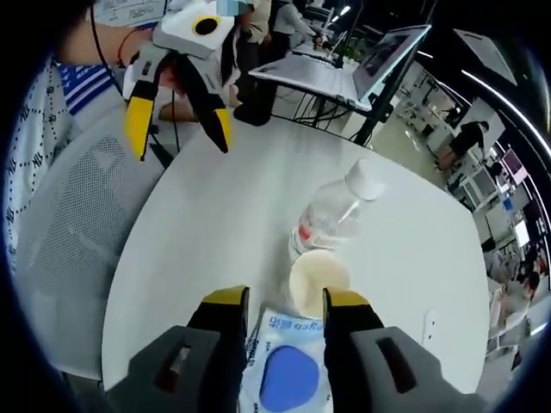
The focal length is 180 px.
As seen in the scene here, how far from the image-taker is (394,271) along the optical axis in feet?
0.944

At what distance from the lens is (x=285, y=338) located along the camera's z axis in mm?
190

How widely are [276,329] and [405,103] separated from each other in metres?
5.068

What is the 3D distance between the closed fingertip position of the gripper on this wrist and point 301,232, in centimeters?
8.3

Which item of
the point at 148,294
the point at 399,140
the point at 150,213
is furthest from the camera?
the point at 399,140

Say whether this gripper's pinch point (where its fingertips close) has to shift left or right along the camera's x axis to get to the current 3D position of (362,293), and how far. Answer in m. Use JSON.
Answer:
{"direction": "right", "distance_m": 0.116}

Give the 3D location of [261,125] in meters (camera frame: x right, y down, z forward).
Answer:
(-0.057, -0.208, 0.414)

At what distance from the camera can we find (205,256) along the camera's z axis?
0.762ft

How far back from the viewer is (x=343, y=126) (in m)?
1.861

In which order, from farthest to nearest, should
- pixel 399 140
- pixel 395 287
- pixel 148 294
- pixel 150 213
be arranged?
pixel 399 140
pixel 395 287
pixel 150 213
pixel 148 294

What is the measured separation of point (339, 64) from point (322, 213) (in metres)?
1.338

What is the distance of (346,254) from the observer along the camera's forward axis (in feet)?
0.936

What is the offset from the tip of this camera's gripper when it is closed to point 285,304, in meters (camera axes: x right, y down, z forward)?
(-0.010, 0.074, 0.096)

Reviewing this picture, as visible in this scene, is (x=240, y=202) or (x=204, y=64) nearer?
(x=204, y=64)

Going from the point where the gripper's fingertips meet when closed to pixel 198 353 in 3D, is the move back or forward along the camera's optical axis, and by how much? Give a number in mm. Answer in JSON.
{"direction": "back", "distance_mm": 84}

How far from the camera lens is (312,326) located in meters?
0.197

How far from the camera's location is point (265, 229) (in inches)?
10.91

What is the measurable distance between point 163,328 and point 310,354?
199mm

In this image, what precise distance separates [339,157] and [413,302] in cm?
37.6

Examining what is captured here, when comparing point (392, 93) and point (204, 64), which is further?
point (392, 93)

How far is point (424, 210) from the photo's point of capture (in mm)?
413

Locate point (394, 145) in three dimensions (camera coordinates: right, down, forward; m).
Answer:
(1.676, -0.962, 2.270)

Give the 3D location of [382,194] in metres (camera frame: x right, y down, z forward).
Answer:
(0.236, -0.034, 0.391)

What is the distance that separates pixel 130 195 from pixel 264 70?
1.220 feet

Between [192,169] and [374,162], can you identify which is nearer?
[192,169]

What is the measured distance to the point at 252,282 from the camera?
0.230 metres

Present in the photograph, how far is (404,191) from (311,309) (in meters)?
0.438
